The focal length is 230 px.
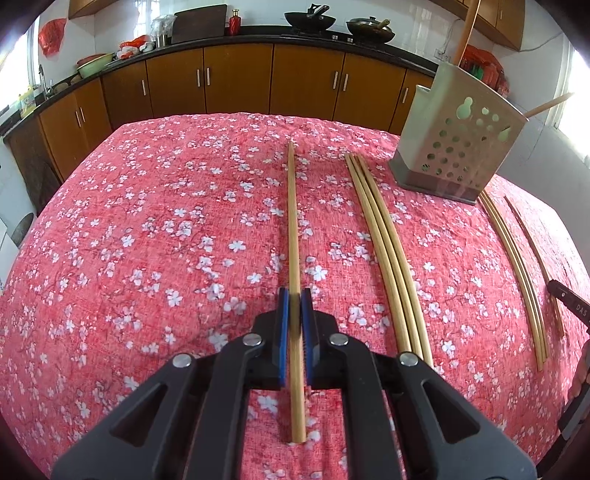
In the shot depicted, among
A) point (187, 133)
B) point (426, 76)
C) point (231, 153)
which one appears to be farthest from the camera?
point (426, 76)

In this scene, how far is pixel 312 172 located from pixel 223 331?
16.3 centimetres

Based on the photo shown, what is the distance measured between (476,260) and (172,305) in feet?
0.824

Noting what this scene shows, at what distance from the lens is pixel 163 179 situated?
7.39 inches

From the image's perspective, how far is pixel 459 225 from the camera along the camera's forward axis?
0.193 m

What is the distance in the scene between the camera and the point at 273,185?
0.634 ft

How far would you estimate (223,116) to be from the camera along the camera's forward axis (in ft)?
0.941

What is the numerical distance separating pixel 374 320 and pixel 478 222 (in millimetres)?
202

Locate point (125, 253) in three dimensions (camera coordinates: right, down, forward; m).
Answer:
(-0.125, 0.009, 0.133)

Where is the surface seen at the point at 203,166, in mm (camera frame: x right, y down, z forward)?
(-90, -74, 204)

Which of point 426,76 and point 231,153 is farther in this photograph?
point 426,76

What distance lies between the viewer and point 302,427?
0.270ft

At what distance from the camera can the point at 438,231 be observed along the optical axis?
0.603ft

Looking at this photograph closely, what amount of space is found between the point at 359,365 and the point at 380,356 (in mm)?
14

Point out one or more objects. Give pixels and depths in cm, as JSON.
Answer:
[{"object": "red floral tablecloth", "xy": [147, 240], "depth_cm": 14.3}, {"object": "bamboo chopstick", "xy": [292, 221], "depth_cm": 16.5}, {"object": "white perforated utensil holder", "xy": [457, 144], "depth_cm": 16.6}]

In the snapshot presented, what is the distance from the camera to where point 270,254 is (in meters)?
0.148

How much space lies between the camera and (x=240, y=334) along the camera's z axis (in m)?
0.113

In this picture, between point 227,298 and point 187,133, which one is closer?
point 227,298
